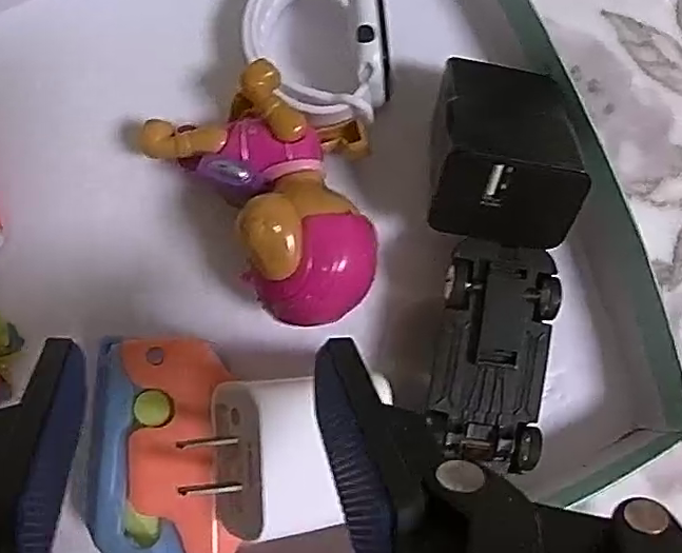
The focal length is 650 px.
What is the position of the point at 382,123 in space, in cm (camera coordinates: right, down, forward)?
(1.4, -5.0, 21.0)

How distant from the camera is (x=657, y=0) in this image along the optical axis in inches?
9.11

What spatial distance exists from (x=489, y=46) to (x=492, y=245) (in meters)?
0.079

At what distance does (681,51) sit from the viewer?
0.749ft

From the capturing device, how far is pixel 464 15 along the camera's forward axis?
219 millimetres

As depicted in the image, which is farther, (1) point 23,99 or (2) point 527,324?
(1) point 23,99

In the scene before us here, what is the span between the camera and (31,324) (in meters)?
0.192

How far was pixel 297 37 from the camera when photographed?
0.696ft

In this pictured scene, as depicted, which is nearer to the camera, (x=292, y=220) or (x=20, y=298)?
(x=292, y=220)

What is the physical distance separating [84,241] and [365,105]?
0.325ft

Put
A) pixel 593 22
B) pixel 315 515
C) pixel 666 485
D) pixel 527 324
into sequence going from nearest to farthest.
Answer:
pixel 315 515
pixel 527 324
pixel 666 485
pixel 593 22

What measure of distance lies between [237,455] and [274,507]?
0.060 ft

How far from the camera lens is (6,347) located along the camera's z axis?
0.167 metres

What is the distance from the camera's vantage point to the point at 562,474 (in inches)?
7.72

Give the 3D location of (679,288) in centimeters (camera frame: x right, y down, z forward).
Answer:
(12.4, 0.8, 21.3)

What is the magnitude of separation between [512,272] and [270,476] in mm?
87

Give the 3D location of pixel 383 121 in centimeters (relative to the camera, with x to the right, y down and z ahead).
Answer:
(1.5, -5.1, 21.1)

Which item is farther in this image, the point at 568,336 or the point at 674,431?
the point at 568,336

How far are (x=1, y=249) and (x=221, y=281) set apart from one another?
0.076 metres

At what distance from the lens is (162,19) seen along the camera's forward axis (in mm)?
211

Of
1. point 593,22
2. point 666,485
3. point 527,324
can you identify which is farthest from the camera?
point 593,22

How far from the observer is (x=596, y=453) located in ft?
0.655

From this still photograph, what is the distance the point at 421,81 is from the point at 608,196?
0.244 feet
